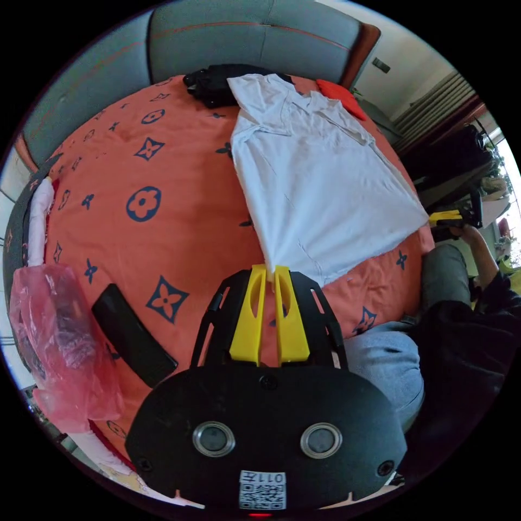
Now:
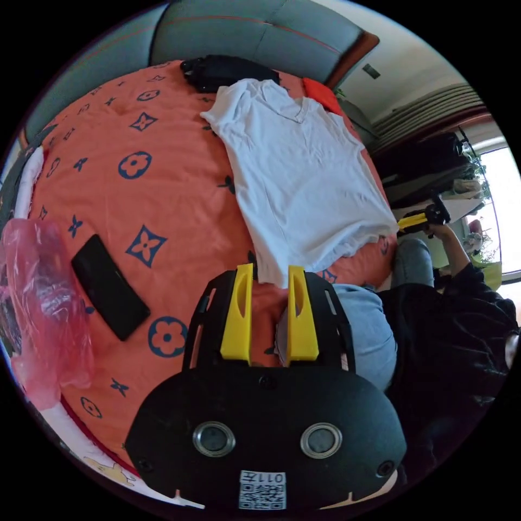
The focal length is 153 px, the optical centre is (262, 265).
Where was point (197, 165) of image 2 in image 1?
[213, 200]
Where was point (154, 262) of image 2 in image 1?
[177, 319]
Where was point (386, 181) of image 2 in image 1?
[416, 183]
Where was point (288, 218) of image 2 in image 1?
[325, 258]
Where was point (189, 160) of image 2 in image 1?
[203, 195]
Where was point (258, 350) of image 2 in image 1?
hidden
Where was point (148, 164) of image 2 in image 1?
[158, 203]
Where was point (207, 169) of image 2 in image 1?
[226, 205]
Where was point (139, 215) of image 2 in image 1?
[154, 266]
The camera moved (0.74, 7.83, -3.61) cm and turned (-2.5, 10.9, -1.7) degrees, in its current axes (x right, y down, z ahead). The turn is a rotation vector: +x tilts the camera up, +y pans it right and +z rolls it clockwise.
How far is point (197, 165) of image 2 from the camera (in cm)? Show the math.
Match in image 1: (213, 200)
Lens distortion: too large to triangulate
Depth by eye ≈ 25.9 cm
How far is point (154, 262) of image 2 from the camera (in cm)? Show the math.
Match in image 1: (177, 319)
Lens distortion: too large to triangulate
Depth by eye ≈ 22.7 cm
